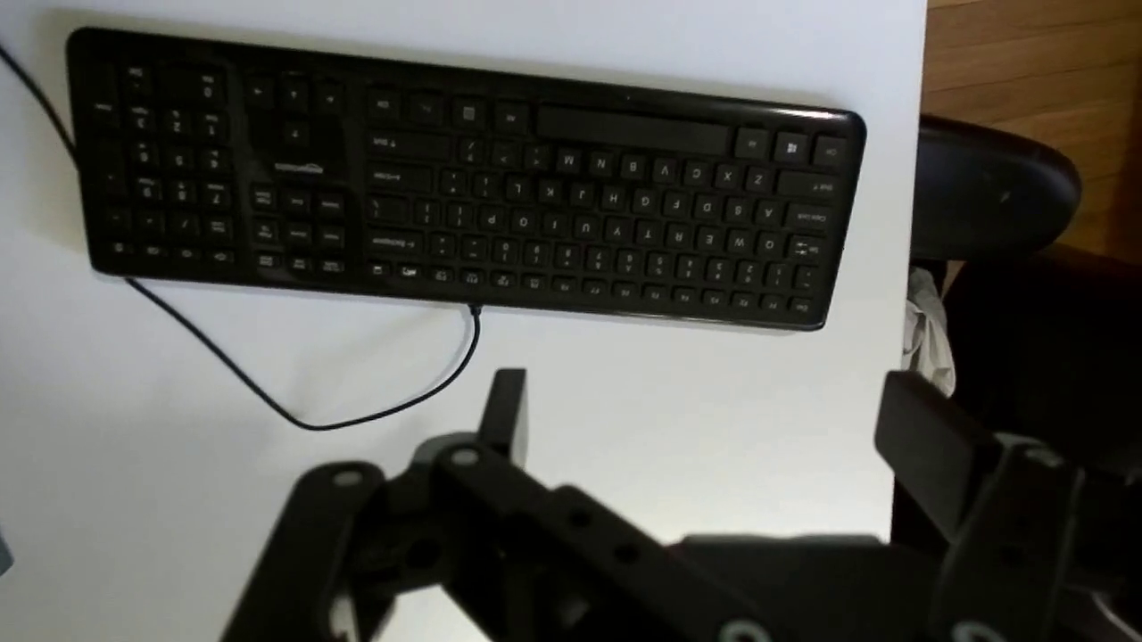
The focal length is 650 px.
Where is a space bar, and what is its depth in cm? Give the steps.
Pixel: (634, 132)
Opposite edges: (538, 119), (728, 141)
Apparent size = sqrt((728 - 538)**2 + (141 - 119)**2) = 191 px
Physical size ~ 11.1 cm
Distance = focal length * physical size / apparent size = 650 * 11.1 / 191 = 37.8 cm
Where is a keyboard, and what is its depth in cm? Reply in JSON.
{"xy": [465, 179], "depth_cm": 38.2}
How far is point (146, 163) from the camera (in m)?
0.369
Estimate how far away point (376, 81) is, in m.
0.367
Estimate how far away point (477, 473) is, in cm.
11.0
